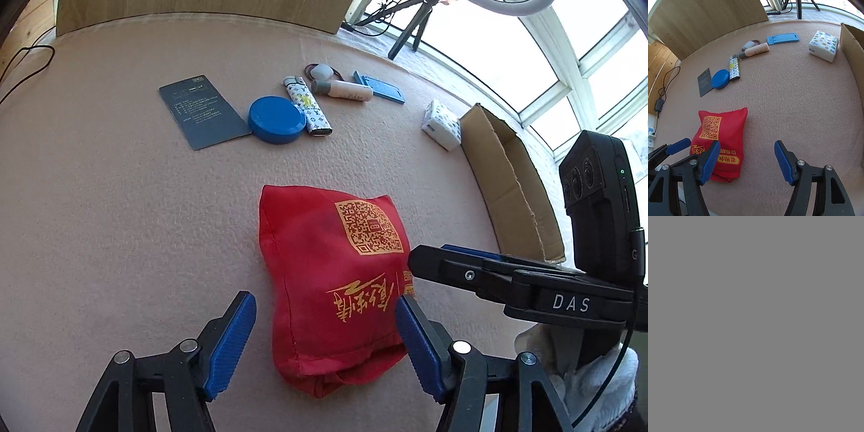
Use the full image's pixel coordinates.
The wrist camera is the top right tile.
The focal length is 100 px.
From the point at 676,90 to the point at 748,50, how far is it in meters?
0.35

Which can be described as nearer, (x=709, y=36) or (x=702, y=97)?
(x=702, y=97)

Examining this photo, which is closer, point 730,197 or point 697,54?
point 730,197

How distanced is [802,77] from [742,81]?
0.11m

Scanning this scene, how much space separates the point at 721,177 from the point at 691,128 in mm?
150

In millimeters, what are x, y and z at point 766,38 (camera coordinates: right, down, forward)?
(31, -184, 226)

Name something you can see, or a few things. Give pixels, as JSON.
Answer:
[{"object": "wooden board", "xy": [706, 21]}, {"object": "open cardboard box", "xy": [859, 69]}]

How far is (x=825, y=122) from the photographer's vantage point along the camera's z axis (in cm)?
12.1

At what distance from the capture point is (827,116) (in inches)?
4.80

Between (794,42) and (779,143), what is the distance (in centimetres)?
21.7

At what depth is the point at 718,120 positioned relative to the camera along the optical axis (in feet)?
0.46

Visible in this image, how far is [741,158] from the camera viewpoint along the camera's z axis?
131 millimetres

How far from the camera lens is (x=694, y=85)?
272 mm

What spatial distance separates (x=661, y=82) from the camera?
41.3cm

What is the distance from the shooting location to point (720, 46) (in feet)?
0.98

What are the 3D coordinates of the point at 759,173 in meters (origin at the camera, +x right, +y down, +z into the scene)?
(0.006, 0.096, 0.129)

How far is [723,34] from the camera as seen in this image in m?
0.34

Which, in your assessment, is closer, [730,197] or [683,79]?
[730,197]
